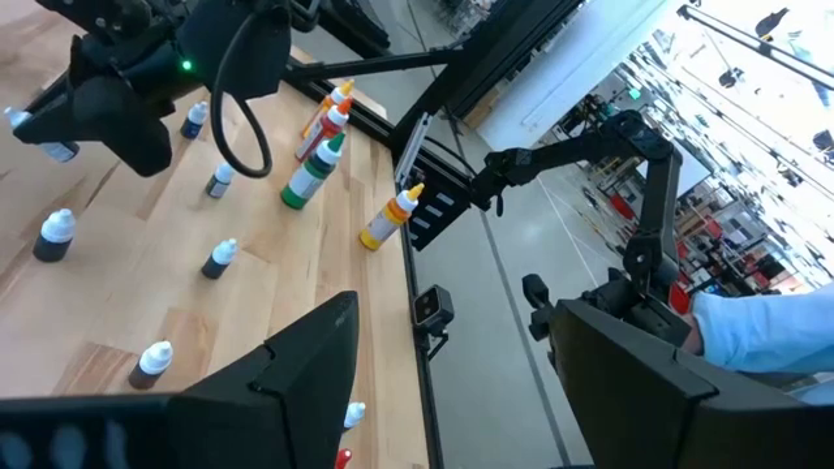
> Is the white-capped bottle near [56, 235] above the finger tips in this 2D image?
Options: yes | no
yes
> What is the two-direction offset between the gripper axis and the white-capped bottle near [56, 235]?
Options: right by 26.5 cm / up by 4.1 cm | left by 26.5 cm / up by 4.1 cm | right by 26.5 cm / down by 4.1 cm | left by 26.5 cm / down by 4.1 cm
left by 26.5 cm / down by 4.1 cm
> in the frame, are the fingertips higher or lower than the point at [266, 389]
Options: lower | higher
higher
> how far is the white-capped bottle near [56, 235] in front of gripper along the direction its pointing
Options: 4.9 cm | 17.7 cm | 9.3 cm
17.7 cm
